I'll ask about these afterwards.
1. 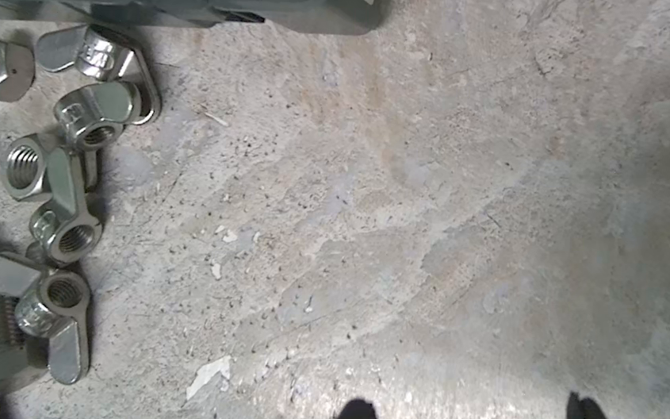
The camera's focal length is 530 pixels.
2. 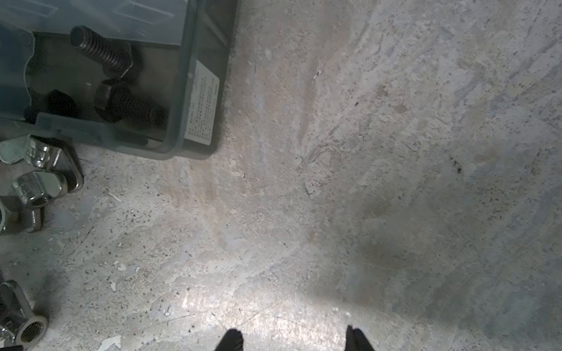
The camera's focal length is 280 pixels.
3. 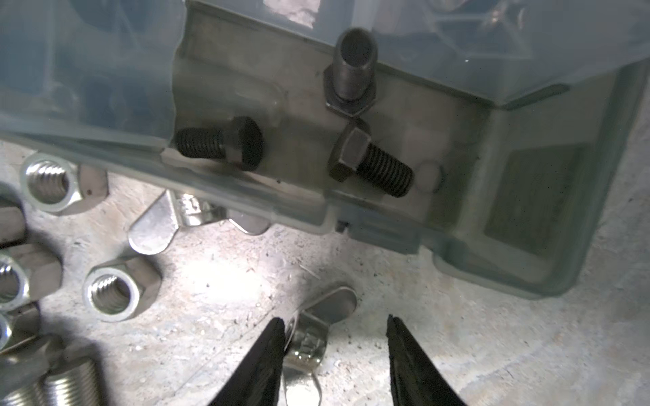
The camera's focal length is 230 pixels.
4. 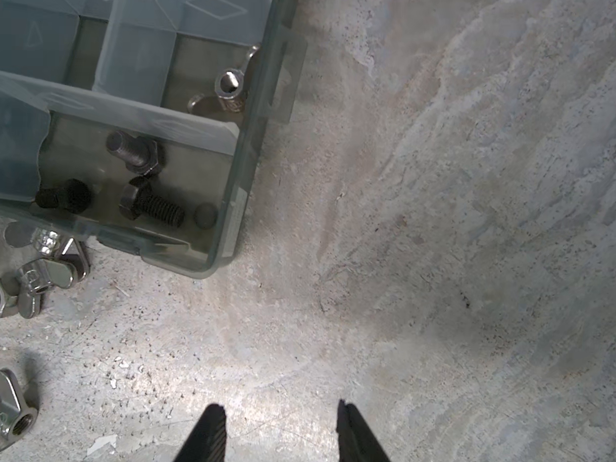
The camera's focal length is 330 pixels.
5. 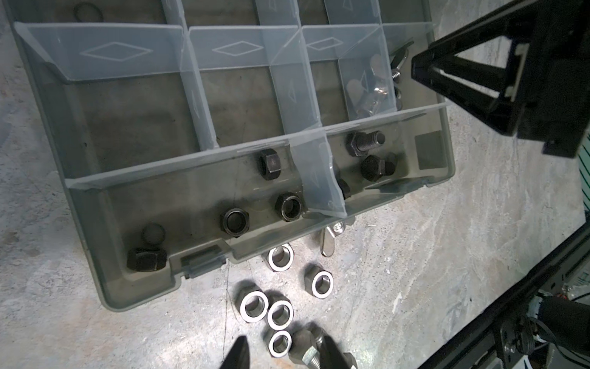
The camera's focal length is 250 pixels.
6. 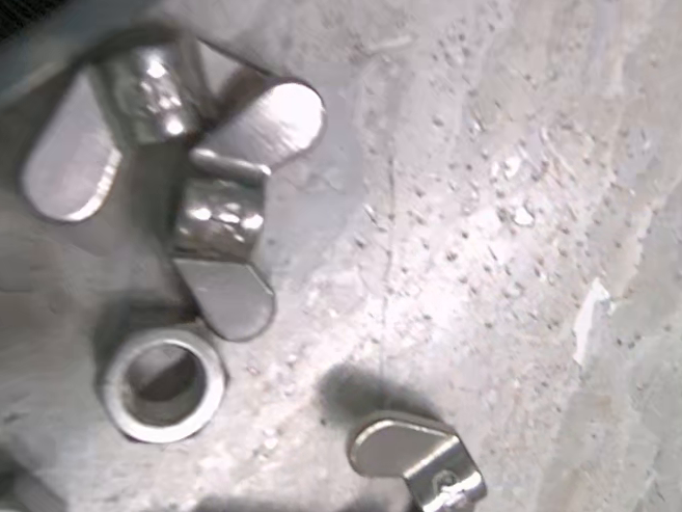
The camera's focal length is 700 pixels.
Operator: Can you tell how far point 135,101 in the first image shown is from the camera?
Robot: Roughly 22.5 cm.
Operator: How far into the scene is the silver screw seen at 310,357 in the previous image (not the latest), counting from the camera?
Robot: 20.5 cm or so.
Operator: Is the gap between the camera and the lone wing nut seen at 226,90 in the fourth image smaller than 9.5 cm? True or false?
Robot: false
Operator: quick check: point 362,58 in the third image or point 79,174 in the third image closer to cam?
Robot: Point 362,58 in the third image is nearer the lens.
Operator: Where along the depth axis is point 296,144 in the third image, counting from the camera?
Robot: About 10.4 cm.
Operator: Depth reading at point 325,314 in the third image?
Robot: About 10.7 cm from the camera.
